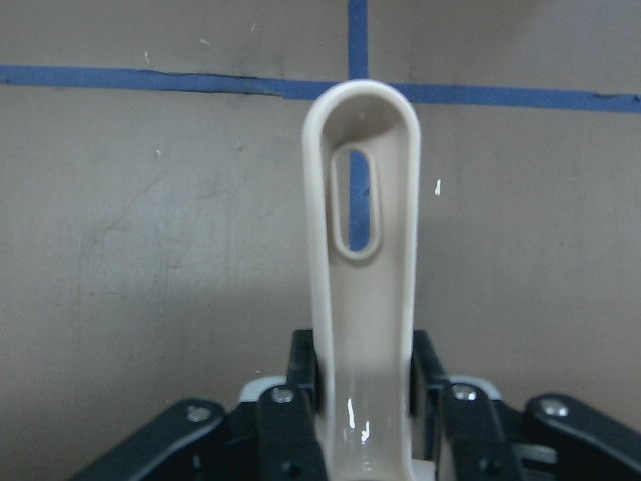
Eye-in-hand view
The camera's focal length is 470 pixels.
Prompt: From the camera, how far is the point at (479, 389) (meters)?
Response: 0.110

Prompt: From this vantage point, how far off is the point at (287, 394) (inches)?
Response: 4.4

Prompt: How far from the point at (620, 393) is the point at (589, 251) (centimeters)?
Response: 6.9

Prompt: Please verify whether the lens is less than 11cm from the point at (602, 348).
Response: No.

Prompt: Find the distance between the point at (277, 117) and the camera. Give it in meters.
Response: 0.229

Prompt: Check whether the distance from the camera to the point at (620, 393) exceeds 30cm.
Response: No.

